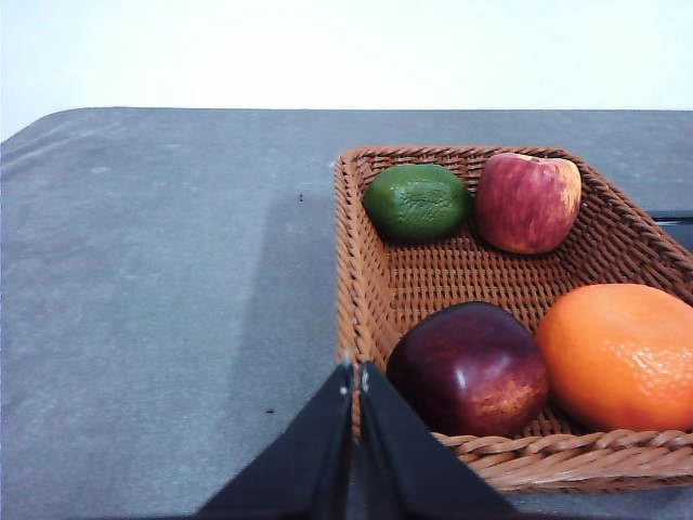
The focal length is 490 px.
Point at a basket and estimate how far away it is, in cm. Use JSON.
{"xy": [391, 286], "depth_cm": 33.4}
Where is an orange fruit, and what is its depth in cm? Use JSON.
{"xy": [614, 341], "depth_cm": 21.1}
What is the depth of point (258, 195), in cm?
47.6
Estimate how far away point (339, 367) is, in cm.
12.4
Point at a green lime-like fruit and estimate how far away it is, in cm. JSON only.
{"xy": [415, 203], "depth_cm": 35.0}
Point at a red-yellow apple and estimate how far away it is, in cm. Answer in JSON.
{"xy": [527, 195], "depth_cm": 33.0}
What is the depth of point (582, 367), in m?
0.21
